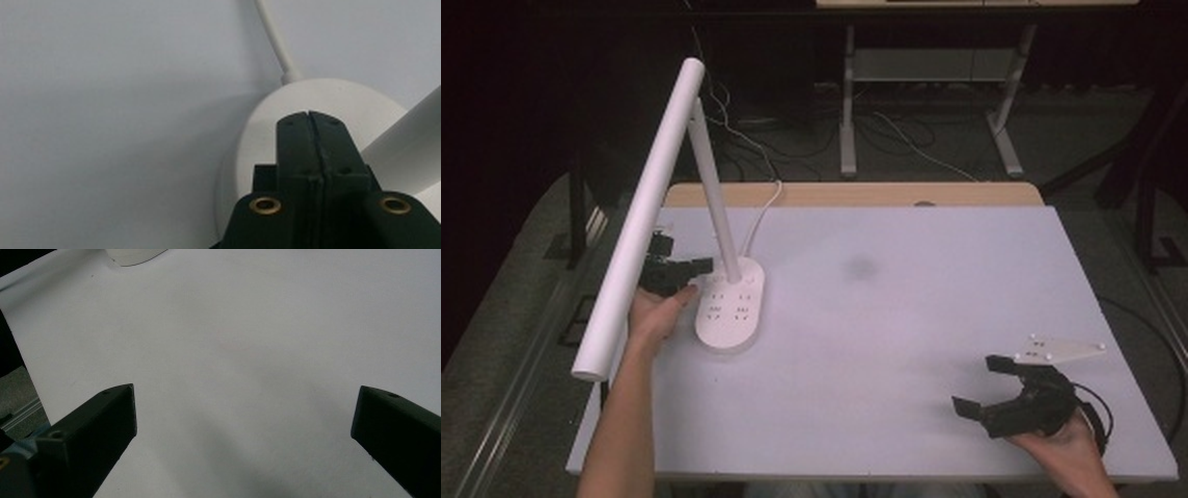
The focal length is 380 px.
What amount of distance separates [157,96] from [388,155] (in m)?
0.103

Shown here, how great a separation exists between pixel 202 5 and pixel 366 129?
0.364ft

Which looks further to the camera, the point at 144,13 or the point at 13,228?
the point at 144,13

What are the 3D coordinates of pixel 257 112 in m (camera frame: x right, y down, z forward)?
(0.014, -0.005, 0.143)

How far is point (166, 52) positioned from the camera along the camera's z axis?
185 mm

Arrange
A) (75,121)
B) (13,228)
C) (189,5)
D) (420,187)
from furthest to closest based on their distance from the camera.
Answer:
(189,5) > (75,121) > (13,228) > (420,187)

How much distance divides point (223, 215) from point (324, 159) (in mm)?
66

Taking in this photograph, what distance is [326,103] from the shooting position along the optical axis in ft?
0.501

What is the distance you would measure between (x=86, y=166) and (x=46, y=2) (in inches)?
3.31

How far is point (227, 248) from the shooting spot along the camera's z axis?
0.061m

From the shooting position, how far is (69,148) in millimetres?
152

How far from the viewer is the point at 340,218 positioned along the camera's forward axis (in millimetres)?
76

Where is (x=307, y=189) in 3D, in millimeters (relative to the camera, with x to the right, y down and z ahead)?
(18, 13, 76)

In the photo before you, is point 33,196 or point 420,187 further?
point 33,196

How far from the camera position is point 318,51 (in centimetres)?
21.2

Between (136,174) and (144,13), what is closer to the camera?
(136,174)

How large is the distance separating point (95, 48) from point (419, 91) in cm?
18.2

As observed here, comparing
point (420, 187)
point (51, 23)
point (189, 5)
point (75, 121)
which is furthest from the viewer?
point (189, 5)

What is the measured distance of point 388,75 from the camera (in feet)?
0.712

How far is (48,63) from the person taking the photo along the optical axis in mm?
168

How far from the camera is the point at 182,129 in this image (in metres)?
0.167

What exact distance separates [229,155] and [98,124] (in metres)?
0.056

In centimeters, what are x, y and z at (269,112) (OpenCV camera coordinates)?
(1.9, -0.5, 14.4)
